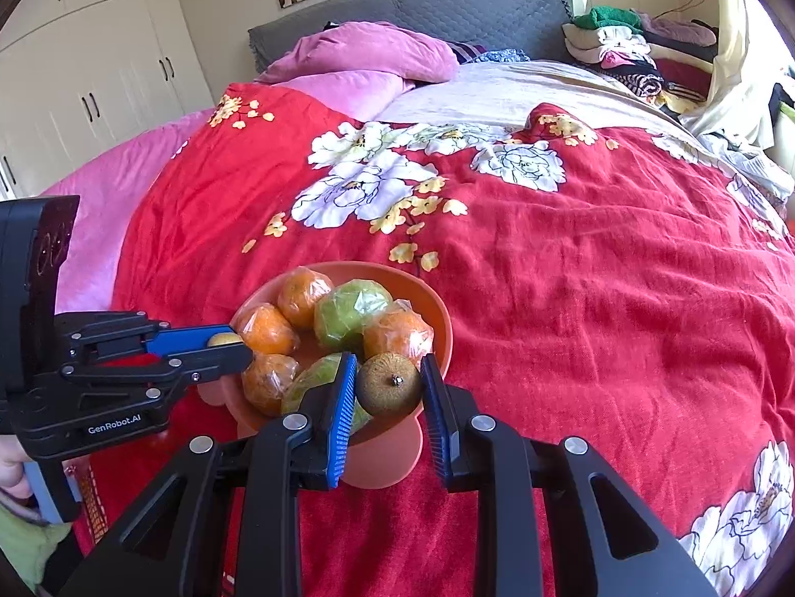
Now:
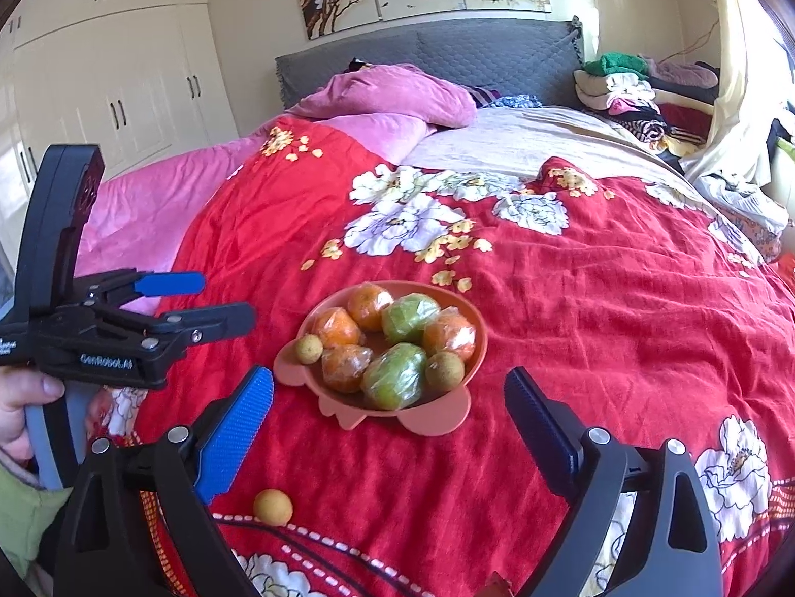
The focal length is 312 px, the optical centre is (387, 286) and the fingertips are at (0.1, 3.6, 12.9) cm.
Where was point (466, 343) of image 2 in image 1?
[420, 352]
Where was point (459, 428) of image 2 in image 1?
[405, 480]
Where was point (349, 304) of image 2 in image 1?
[279, 297]
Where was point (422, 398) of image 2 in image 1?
[356, 434]
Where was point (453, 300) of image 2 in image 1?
[409, 285]
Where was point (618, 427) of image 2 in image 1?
[635, 478]
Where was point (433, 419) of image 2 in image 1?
[370, 467]
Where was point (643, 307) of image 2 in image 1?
[668, 290]
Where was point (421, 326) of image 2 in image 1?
[359, 328]
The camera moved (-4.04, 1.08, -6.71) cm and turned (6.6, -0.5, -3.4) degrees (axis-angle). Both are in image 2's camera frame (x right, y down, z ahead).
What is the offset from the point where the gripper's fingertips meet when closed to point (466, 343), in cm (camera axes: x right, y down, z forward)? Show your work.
Match in image 1: (420, 352)
Lens distortion: small
With the camera's turn undone = (420, 352) rotated by (-6.6, 0.5, 3.4) degrees = (419, 393)
Parallax in y = 393 - 343 = 50 px
Pixels from centre = 393 - 286 = 107 px
Depth = (focal length · move down - pixels from centre · move ahead) / parallax = (312 · 1.08 - 107 · (-6.71)) / 50 = (336.96 - (-717.97)) / 50 = 1054.93 / 50 = 21.1 cm
Right of the camera ≈ 5.5 cm
Down from the camera ≈ 4.0 cm
Offset = (right, down, depth) - fingertips = (5.5, 4.0, 21.1) - (0.1, 3.6, 12.9) = (5.4, 0.4, 8.2) cm
Between the fingers? no
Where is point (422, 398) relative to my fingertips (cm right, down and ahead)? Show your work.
Match in image 1: (356, 434)
Lens distortion: small
With the camera's turn undone = (356, 434) rotated by (-6.6, 0.5, 3.4) degrees = (346, 478)
Parallax in y = 478 - 398 = 80 px
Pixels from centre = 478 - 286 = 192 px
Depth = (focal length · move down - pixels from centre · move ahead) / parallax = (312 · 1.08 - 192 · (-6.71)) / 80 = (336.96 - (-1288.32)) / 80 = 1625.28 / 80 = 20.3 cm
Right of the camera ≈ 2.4 cm
Down from the camera ≈ 7.7 cm
Offset = (right, down, depth) - fingertips = (2.4, 7.7, 20.3) - (0.1, 3.6, 12.9) = (2.3, 4.1, 7.4) cm
Between the fingers? no
